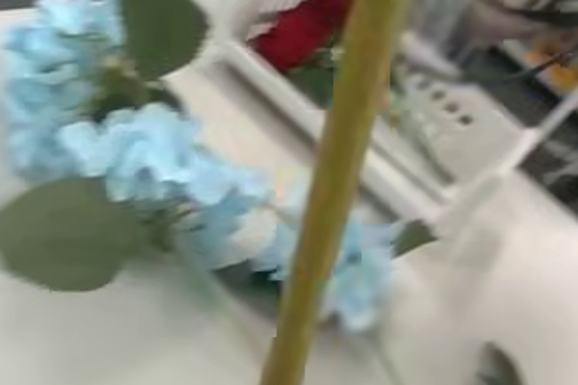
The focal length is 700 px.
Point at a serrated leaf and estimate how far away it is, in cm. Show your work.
Pixel: (75, 233)
Opposite edges: (12, 272), (118, 204)
Span in pixels = √((118 − 12)² + (272 − 204)²) = 126 px
Real span ≈ 7.8 cm
Depth = focal length × real span / span in pixels = 700 × 7.8 / 126 = 43.3 cm
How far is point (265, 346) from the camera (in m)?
0.51
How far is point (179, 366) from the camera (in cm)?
45.4
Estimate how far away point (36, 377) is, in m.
0.39
